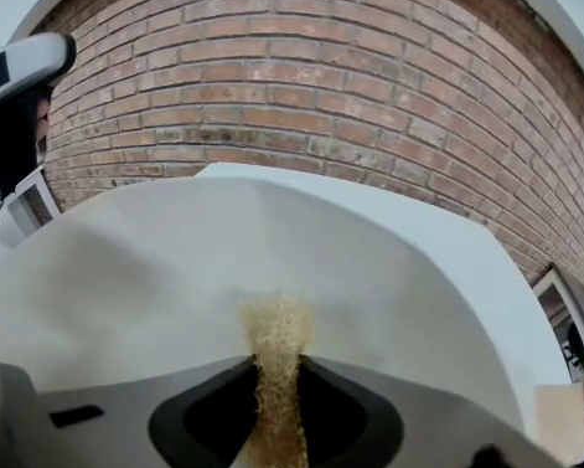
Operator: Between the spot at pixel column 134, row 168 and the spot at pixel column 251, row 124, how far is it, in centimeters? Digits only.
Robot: 50.3
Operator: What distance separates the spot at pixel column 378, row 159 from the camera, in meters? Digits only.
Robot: 0.501
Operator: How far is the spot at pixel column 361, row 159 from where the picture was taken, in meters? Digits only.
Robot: 0.510
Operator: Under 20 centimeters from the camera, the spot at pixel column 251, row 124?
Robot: No
